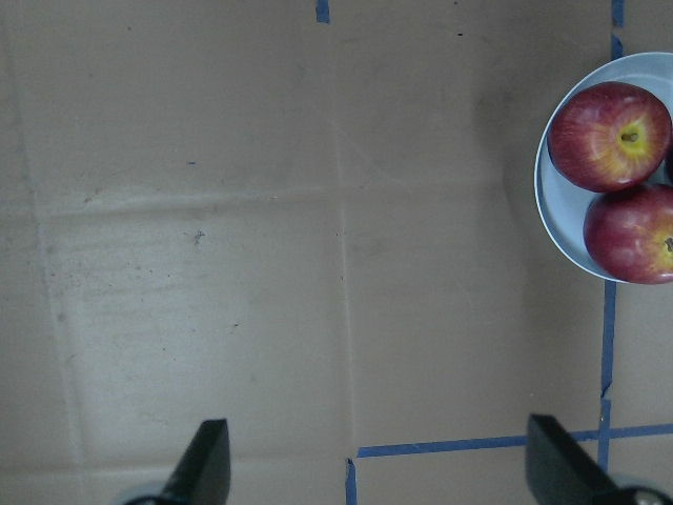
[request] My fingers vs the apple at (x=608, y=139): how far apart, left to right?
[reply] 17.2 centimeters right
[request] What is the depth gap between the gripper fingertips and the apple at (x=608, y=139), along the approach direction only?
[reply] approx. 19.0 centimeters
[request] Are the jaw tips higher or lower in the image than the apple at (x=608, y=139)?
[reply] lower
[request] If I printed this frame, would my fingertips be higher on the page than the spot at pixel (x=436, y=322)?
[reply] no
